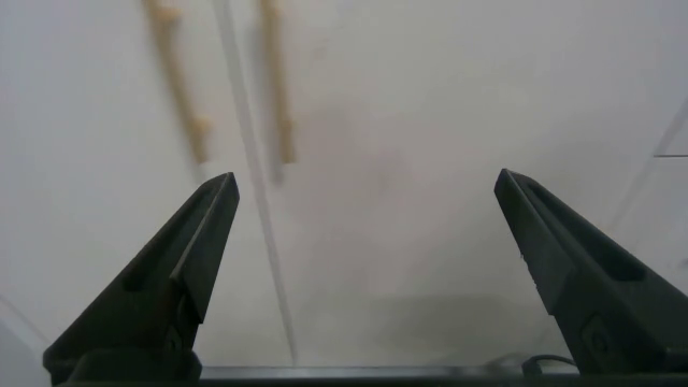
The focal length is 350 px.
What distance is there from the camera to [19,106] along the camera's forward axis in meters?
0.300

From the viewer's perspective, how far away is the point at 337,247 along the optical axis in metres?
0.423

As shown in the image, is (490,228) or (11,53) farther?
(490,228)

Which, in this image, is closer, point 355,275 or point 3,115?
point 3,115

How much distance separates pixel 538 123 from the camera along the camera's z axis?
31.9 cm

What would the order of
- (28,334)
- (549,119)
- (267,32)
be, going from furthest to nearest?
(28,334), (549,119), (267,32)

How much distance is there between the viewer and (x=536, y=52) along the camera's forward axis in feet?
0.915

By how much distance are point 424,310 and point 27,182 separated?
1.644 feet

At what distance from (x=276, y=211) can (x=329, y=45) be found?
18.4 cm

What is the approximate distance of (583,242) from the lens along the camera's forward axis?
0.091 m

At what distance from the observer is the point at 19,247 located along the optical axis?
0.408 meters

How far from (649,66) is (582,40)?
69mm

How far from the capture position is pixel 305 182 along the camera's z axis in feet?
1.178

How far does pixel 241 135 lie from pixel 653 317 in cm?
31.1

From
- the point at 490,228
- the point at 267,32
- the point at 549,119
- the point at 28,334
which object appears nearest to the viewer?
the point at 267,32

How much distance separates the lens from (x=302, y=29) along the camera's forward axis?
26.6 centimetres

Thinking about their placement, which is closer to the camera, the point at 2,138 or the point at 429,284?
the point at 2,138

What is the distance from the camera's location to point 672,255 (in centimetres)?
45.0

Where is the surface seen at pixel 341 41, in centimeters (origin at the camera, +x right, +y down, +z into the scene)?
(-0.2, -12.0, 27.2)

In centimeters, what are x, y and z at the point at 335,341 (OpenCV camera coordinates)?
(-1.2, 23.7, 56.6)

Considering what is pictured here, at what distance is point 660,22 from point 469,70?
0.475 ft

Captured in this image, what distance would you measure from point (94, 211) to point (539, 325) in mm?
627

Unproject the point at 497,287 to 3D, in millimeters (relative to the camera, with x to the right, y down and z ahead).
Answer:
(210, 126, 474)
